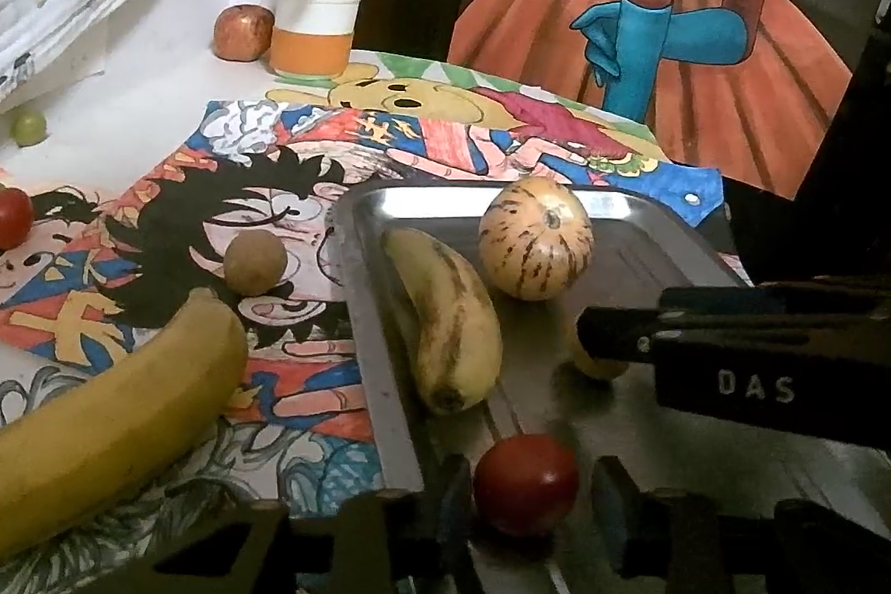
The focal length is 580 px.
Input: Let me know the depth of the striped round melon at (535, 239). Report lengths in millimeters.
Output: 234 millimeters.
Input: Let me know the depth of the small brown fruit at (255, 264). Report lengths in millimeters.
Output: 208 millimeters.
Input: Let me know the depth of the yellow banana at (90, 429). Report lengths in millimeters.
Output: 113 millimeters.
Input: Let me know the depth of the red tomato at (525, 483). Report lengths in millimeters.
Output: 148 millimeters.
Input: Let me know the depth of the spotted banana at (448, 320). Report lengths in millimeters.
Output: 195 millimeters.
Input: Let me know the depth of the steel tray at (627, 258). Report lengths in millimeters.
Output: 313 millimeters.
